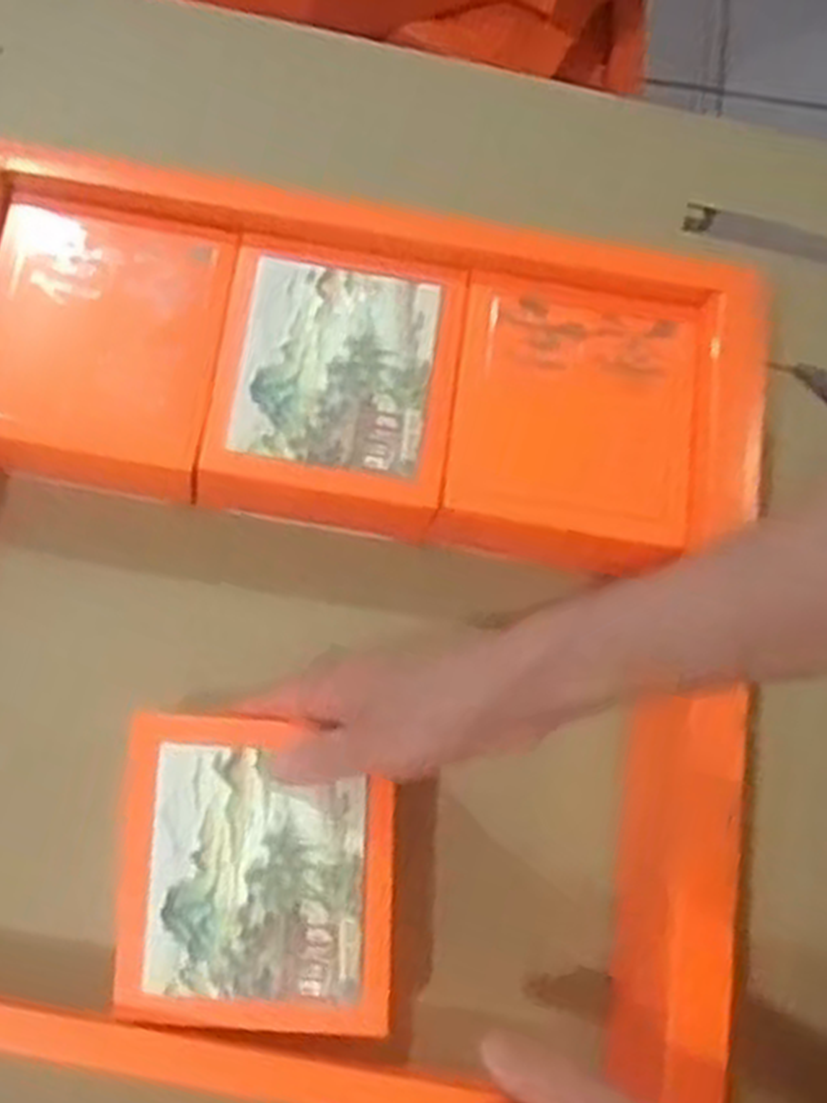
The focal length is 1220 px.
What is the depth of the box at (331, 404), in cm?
59.5
